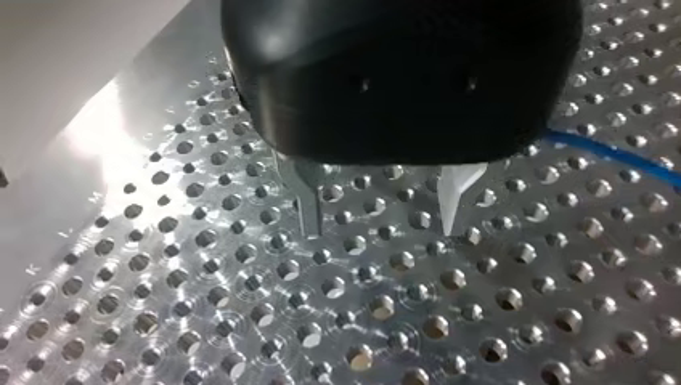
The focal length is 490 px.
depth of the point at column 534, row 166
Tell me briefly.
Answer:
About 20.7cm from the camera.
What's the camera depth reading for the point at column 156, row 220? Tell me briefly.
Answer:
Roughly 21.6cm.
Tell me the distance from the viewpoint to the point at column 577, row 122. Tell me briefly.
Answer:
Estimated at 21.7cm.
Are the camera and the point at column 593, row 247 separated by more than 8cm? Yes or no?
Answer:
Yes
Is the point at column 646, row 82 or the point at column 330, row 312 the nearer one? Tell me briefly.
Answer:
Closer: the point at column 330, row 312
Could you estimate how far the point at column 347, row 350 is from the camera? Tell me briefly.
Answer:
17.2cm.
